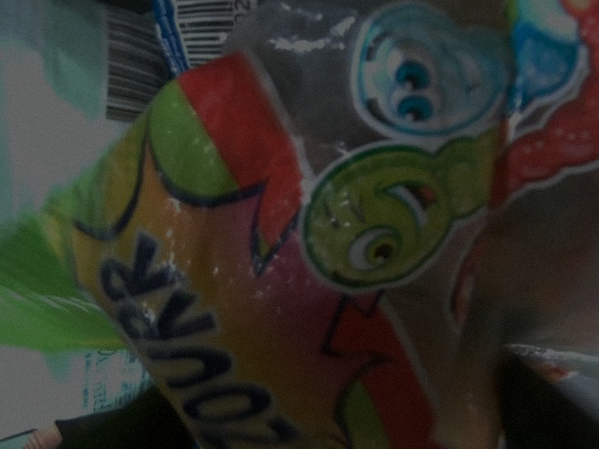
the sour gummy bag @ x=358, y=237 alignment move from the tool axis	2 millimeters to the right, then 46 millimeters up
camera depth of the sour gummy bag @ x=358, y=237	56 millimeters
